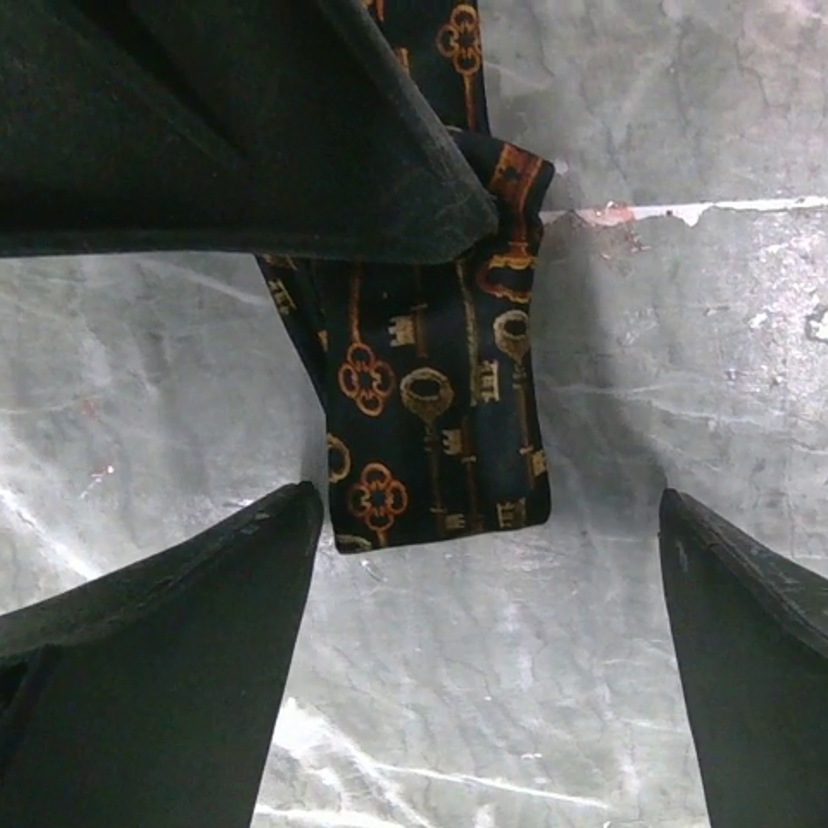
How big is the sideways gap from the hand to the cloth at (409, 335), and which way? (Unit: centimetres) left by 1.3
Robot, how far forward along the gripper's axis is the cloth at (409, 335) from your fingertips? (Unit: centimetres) 1.4
